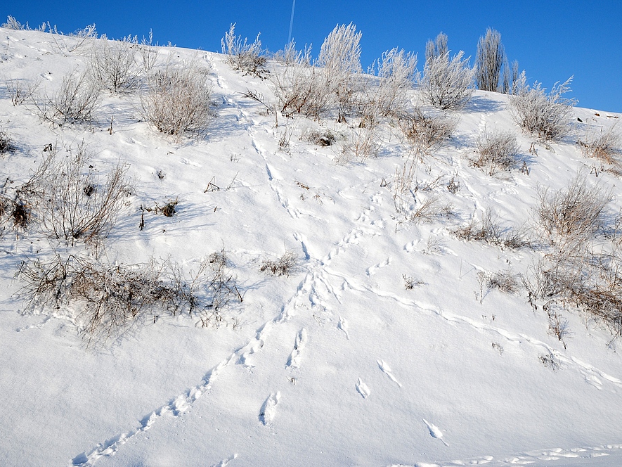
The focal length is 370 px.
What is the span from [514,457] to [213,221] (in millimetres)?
3116

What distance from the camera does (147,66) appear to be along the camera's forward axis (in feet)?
20.8

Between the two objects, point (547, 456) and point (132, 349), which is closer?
point (547, 456)

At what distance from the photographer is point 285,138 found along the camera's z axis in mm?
5618

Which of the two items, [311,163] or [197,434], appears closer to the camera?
[197,434]

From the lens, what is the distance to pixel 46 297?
9.07 ft

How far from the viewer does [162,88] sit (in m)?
5.32

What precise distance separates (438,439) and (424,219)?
2748 mm

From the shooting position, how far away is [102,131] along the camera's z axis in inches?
190

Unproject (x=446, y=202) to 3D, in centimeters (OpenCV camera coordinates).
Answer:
(180, -42, 484)

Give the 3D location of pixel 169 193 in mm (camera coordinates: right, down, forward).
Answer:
(-1568, -439, 4067)

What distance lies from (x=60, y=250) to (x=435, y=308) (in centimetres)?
332

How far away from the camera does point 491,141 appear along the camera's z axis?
19.9ft

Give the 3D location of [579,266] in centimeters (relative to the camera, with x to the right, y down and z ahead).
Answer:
(283, 35, 383)

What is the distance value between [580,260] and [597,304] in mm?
679

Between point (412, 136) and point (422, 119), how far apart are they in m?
0.61

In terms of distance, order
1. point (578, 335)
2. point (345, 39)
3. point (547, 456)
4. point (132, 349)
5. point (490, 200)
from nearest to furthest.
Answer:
1. point (547, 456)
2. point (132, 349)
3. point (578, 335)
4. point (490, 200)
5. point (345, 39)

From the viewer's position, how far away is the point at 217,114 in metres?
5.89

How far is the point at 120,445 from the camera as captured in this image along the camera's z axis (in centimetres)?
200

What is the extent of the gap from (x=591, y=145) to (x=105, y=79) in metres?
8.88

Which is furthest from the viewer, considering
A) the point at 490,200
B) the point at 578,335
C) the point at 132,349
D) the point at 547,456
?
the point at 490,200

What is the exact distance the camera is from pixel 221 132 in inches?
214

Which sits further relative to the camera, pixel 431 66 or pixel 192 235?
pixel 431 66
